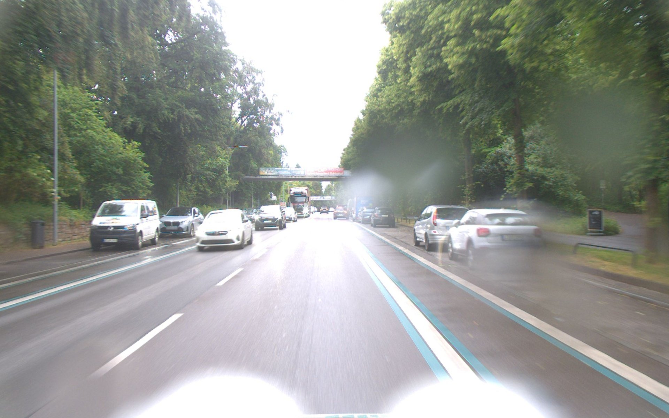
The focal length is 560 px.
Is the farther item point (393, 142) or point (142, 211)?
point (393, 142)

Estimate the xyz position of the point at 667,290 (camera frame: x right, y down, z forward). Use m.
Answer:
(5.77, 1.43, 9.91)

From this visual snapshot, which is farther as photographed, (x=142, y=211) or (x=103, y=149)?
(x=103, y=149)

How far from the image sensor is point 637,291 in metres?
10.2

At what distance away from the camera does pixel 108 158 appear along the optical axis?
3089 centimetres

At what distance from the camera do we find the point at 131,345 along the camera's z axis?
20.7 feet

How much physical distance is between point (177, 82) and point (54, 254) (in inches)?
857

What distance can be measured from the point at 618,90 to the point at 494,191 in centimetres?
2424

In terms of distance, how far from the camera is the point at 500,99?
2006 centimetres

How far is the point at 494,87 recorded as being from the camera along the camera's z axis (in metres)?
20.2

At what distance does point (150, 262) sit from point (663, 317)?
13788 mm

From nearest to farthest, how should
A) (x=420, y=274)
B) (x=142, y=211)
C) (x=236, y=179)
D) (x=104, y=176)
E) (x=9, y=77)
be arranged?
(x=420, y=274) → (x=9, y=77) → (x=142, y=211) → (x=104, y=176) → (x=236, y=179)

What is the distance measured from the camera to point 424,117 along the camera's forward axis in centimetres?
2968

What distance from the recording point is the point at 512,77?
19881 millimetres

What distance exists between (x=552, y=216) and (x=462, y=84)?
13713 mm

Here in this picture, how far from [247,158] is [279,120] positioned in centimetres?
701

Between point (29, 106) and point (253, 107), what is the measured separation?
47.4 metres

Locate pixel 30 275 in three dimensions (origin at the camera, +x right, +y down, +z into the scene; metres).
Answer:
(-8.06, 1.74, 14.64)

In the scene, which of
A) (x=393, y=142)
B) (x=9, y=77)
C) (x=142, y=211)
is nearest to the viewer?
(x=9, y=77)

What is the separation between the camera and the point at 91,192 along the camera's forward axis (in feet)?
99.5

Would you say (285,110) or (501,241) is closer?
(501,241)

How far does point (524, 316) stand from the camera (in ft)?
26.6

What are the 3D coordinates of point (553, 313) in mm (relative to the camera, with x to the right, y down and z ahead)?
(3180, 1537, 8396)
